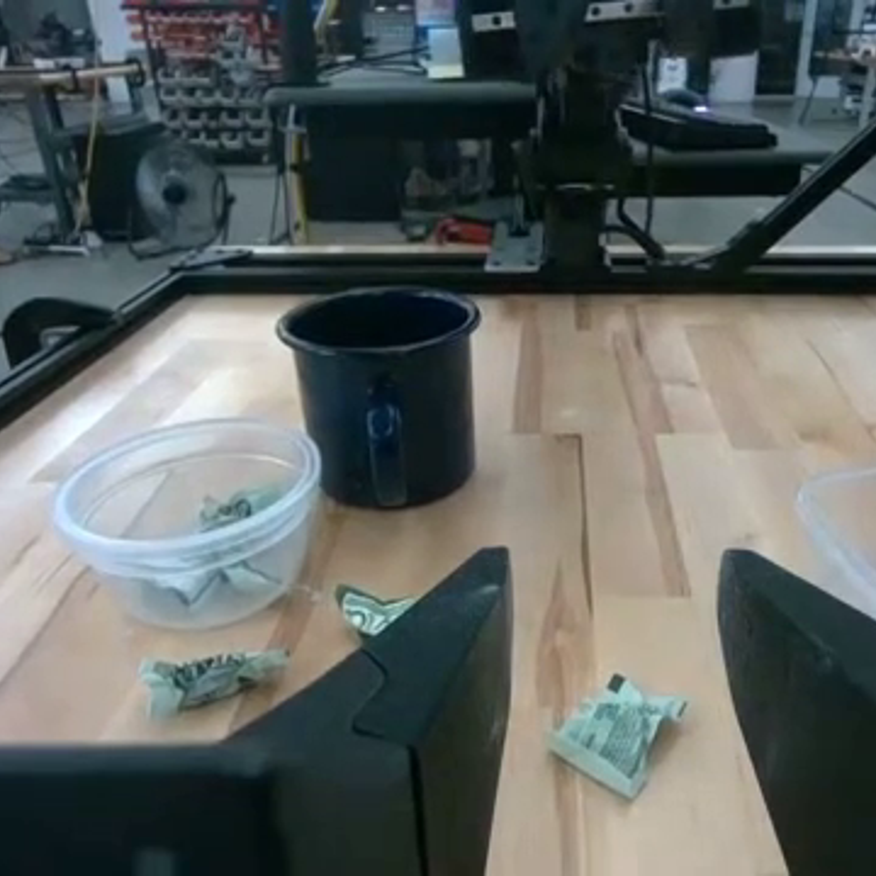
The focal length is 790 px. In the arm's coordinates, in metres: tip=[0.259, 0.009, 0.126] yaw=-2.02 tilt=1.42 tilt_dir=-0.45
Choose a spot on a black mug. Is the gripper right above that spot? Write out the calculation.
Black mug: pixel (380, 388)
Going straight down, the gripper lands: below the image
Error right in the image ≈ -0.091 m
Error up in the image ≈ 0.265 m
Image right, in the arm's axes = (cos(yaw), sin(yaw)) = (cos(-2.02), sin(-2.02)) = (-0.434, -0.901)
Image up, in the arm's axes = (-sin(yaw), cos(yaw)) = (0.901, -0.434)
Move = error right · image right + error up · image up = -0.091 · (-0.434, -0.901) + 0.265 · (0.901, -0.434) = (0.278, -0.033) m
Target = tip + move = (0.259, 0.009) + (0.278, -0.033) = (0.537, -0.024) m
Distance to move = √(0.278² + (-0.033)²) = 0.280 m
Lined up (within 0.02 m)? 0.280 ≥ 0.02, so no
